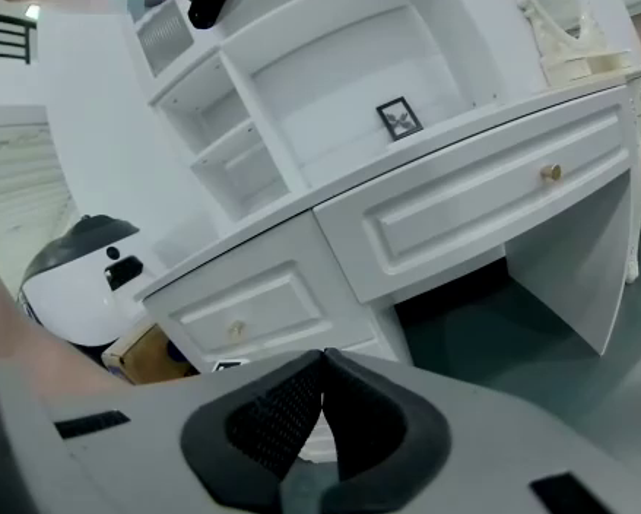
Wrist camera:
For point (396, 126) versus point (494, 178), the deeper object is point (396, 126).
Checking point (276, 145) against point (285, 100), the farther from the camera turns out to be point (285, 100).
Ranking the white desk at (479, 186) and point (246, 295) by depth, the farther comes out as point (246, 295).
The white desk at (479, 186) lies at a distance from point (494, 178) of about 2.4 centimetres.
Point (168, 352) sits 49.4 centimetres from the camera.
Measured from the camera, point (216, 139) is 82.9 centimetres away.
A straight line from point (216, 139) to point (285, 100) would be 34.0 centimetres long.
